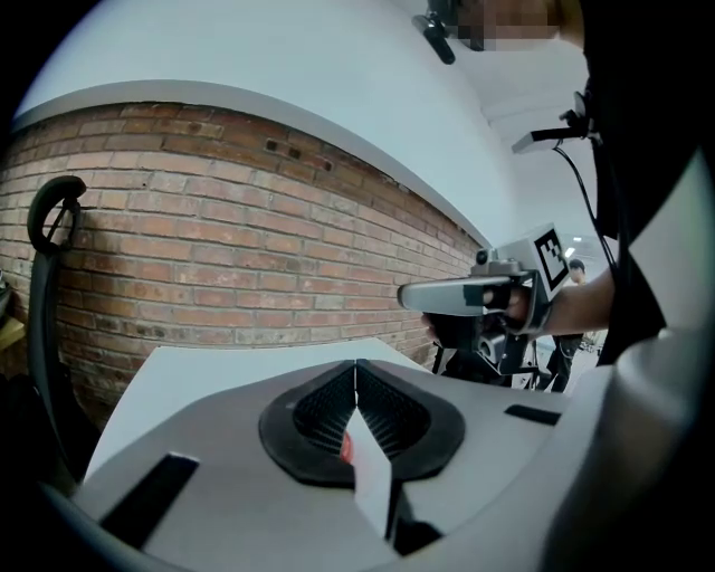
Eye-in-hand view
measured depth of point (360, 260) ... 62.3 centimetres
range to the brick wall seen at (222, 222) ... 36.0 centimetres
point (289, 203) range from camera ... 45.0 centimetres
front-most of point (225, 356), point (315, 289) ... point (225, 356)
extra camera distance point (276, 167) compared to point (264, 384) ... 32.6 centimetres
point (448, 152) depth estimate ... 63.9 centimetres
point (225, 356) to the brick wall seen at (222, 222) dist ... 36.2 centimetres
